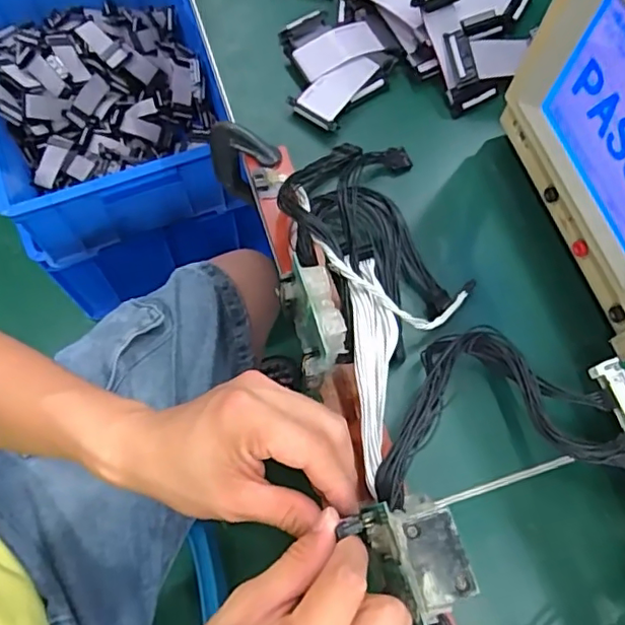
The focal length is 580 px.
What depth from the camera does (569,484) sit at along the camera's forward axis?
359 mm

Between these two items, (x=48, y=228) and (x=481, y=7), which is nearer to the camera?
(x=481, y=7)

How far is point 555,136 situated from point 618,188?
65 mm

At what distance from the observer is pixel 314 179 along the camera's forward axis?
16.33 inches

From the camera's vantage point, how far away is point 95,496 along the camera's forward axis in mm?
483

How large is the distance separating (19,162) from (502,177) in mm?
755

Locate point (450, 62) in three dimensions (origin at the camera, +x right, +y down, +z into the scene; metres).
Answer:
(0.107, -0.193, 0.445)

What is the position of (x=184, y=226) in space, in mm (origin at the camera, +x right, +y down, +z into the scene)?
(-208, -139, 933)

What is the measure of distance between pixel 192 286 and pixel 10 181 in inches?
17.48

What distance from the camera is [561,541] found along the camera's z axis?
0.35m

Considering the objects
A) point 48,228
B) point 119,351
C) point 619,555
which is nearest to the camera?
point 619,555

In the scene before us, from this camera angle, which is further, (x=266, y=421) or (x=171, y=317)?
(x=171, y=317)

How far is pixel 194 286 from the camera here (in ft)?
2.05

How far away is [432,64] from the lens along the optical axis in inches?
17.67

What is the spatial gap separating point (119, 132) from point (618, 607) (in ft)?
2.86

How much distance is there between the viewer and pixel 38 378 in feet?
1.17

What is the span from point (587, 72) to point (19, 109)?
32.92 inches

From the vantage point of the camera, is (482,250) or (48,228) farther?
(48,228)

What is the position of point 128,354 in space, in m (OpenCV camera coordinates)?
(-0.179, 0.041, 0.562)

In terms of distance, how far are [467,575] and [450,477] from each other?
9.4 centimetres

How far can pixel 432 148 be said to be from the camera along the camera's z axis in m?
0.45

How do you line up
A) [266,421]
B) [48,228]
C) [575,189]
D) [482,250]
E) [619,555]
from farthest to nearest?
[48,228] → [482,250] → [575,189] → [619,555] → [266,421]

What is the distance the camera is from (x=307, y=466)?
0.30m
